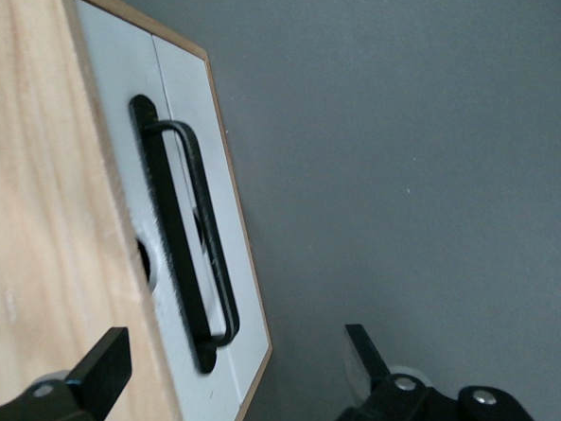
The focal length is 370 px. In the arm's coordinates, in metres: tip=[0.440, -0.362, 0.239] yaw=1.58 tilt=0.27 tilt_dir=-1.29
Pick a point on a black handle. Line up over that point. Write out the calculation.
Black handle: at (151, 129)
Spot straight below the gripper: (310, 232)
Error right in the image ≈ -0.086 m
Error up in the image ≈ 0.104 m
Image right, in the arm's axes = (cos(yaw), sin(yaw)) = (cos(1.58), sin(1.58)) = (-0.009, 1.000)
Image up, in the arm's axes = (-sin(yaw), cos(yaw)) = (-1.000, -0.009)
Move = error right × image right + error up × image up = -0.086 × (-0.009, 1.000) + 0.104 × (-1.000, -0.009) = (-0.103, -0.087) m
New position = tip + move = (0.440, -0.362) + (-0.103, -0.087) = (0.337, -0.449) m
Distance to move = √((-0.103)² + (-0.087)²) = 0.135 m
Already lined up (within 0.02 m)? 0.135 ≥ 0.02, so no
